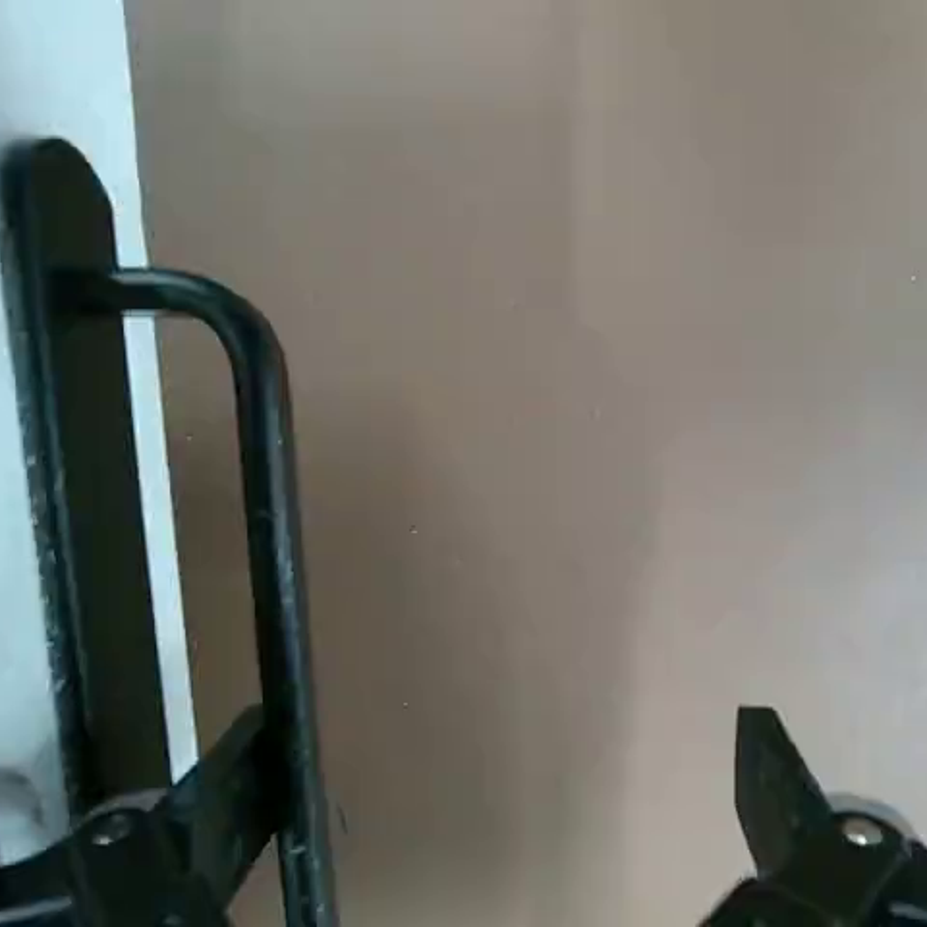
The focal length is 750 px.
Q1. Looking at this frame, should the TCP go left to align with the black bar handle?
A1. yep

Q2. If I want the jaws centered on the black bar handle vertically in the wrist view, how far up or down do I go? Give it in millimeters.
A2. up by 84 millimetres

